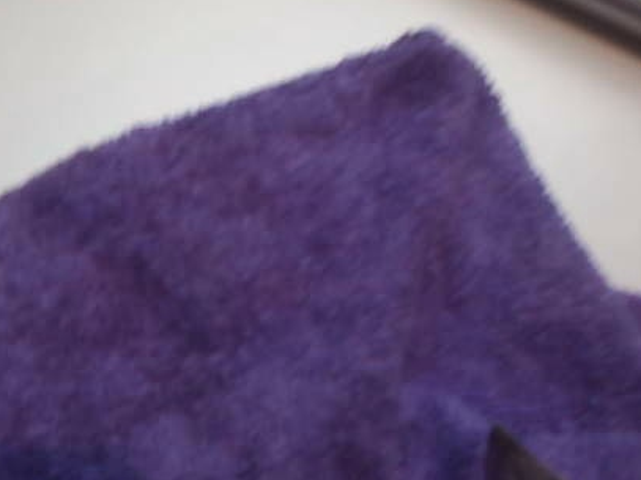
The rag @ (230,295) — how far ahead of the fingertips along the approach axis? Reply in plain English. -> Only counting the approach direction, the rag @ (230,295) is forward of the fingertip plane by 4.2cm.
